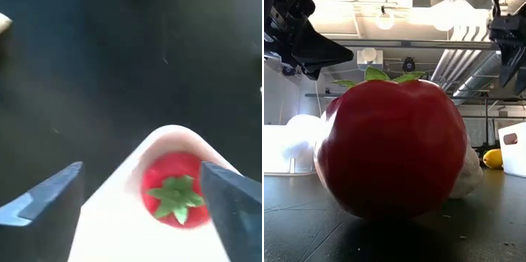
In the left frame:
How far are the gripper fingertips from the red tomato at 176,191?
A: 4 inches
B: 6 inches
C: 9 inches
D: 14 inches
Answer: A
